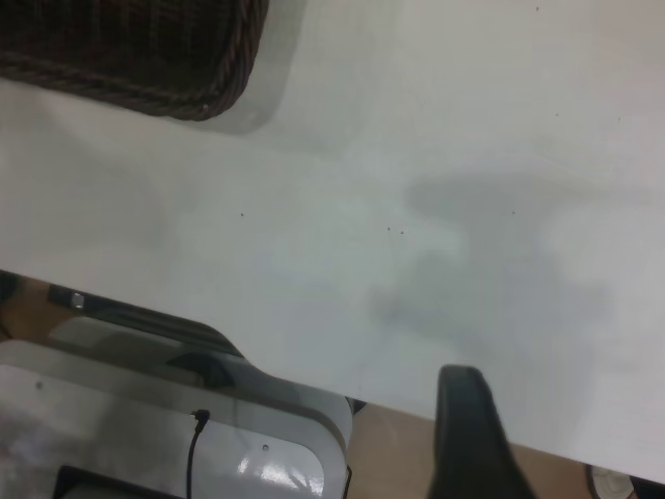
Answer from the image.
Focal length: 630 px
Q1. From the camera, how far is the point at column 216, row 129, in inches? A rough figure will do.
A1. 18 inches

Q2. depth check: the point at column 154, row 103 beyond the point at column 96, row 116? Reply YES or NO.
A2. NO

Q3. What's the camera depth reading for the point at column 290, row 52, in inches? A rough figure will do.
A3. 18 inches

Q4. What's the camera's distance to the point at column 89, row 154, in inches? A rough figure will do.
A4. 19 inches

